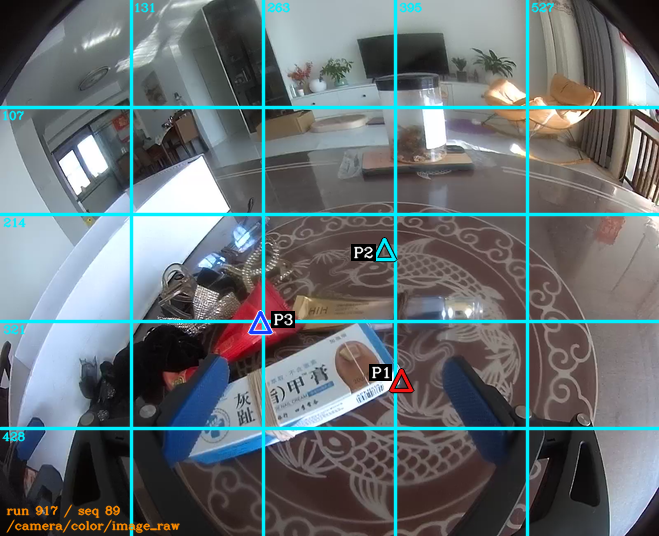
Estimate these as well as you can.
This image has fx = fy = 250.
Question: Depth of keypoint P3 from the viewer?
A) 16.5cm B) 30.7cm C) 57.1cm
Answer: A)

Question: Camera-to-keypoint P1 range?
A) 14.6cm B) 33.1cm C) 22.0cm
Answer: A)

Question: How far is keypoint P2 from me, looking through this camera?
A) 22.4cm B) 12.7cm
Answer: A)

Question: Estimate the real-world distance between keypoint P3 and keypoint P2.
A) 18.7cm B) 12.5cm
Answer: B)

